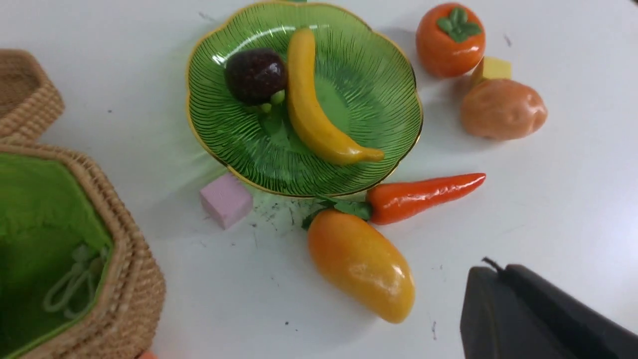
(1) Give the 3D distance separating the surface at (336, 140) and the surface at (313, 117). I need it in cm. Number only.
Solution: 3.4
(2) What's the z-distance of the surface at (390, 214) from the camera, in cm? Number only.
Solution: 42.8
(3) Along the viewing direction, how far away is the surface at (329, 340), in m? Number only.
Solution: 0.409
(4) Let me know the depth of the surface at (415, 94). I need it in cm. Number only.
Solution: 48.7
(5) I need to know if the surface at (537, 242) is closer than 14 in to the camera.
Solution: no
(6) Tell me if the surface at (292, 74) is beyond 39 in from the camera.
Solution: no
